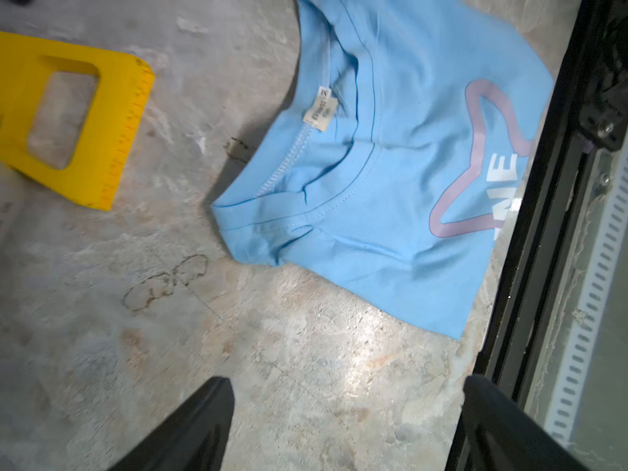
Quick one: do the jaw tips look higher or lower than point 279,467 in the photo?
In the photo, the jaw tips appear higher than point 279,467.
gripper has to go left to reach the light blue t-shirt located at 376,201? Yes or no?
no
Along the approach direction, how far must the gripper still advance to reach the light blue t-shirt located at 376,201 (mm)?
Around 148 millimeters to go.
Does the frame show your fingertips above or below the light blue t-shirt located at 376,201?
The fingertips appear below the light blue t-shirt located at 376,201 in the frame.
